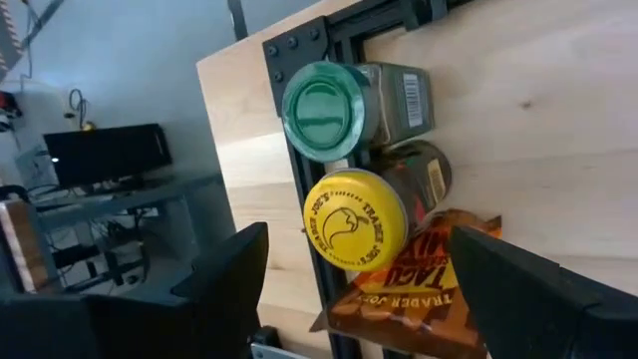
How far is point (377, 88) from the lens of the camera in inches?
5.80

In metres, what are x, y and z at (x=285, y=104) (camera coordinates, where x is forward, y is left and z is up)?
(0.152, 0.017, 0.037)

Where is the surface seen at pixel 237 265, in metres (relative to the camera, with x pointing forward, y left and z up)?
(0.078, 0.020, -0.020)

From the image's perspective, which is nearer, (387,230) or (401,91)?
(387,230)

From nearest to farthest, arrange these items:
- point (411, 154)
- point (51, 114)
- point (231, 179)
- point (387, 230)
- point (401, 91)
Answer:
point (387, 230) → point (401, 91) → point (411, 154) → point (231, 179) → point (51, 114)

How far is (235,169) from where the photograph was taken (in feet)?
1.130

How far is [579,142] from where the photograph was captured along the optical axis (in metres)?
0.178

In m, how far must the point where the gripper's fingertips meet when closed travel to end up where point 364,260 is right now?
0.043

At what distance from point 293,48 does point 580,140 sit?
0.634ft

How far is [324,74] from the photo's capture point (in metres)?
0.138

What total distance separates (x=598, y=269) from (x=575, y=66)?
4.64 inches

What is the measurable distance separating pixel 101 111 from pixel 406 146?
8.917 feet

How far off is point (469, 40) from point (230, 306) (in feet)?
0.660

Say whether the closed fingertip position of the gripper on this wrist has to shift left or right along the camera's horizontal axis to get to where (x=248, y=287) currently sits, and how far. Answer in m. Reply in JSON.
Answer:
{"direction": "left", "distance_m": 0.029}

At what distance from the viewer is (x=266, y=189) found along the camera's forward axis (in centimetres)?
32.5

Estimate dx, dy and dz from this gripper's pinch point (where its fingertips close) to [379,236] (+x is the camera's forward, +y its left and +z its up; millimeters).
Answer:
(31, -15, -4)

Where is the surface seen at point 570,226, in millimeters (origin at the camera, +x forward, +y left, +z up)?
(190, -148, -26)

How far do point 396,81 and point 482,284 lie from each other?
112 mm

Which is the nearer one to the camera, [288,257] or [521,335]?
[521,335]

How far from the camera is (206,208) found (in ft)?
5.336

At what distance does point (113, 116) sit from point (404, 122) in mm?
2571

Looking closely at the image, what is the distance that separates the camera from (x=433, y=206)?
0.189 meters

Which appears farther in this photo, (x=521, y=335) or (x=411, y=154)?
(x=411, y=154)

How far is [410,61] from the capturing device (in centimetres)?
21.8

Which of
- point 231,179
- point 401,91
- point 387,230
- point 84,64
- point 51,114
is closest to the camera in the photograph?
point 387,230

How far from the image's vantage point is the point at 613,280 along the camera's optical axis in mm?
185

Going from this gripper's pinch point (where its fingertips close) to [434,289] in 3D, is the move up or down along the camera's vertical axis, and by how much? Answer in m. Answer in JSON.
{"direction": "down", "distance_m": 0.032}
